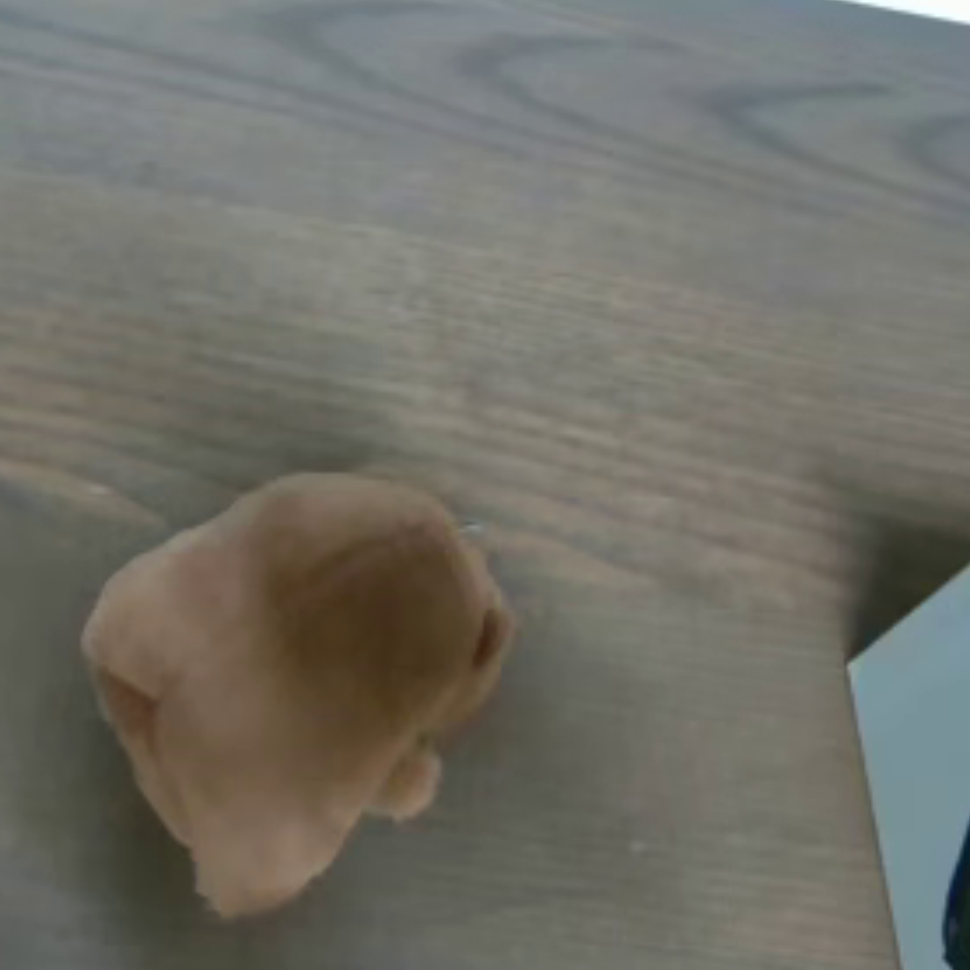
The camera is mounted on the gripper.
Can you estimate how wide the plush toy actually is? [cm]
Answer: 9.8 cm
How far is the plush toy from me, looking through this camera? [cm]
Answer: 25.7 cm
